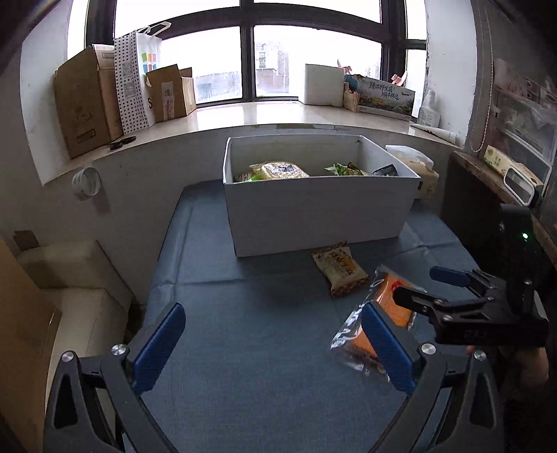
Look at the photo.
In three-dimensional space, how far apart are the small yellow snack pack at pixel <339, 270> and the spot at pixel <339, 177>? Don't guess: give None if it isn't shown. 12 cm
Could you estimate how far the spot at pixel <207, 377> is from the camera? 18 cm
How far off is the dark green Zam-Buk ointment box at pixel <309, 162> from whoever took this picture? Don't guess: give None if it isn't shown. None
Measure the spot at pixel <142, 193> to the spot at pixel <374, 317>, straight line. 58 cm
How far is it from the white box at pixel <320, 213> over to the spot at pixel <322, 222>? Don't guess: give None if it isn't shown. 2 cm
